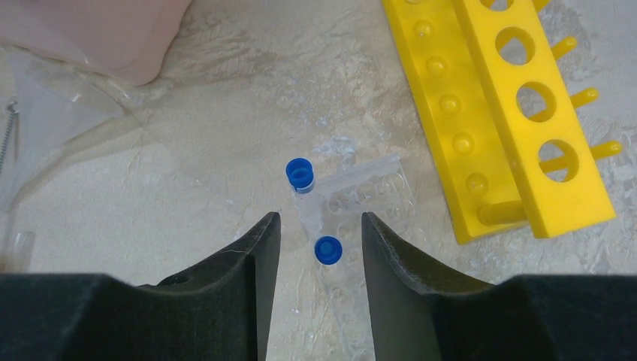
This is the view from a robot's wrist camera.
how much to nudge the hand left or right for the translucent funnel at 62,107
Left 19.0 cm

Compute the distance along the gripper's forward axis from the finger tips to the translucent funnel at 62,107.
11.1 cm

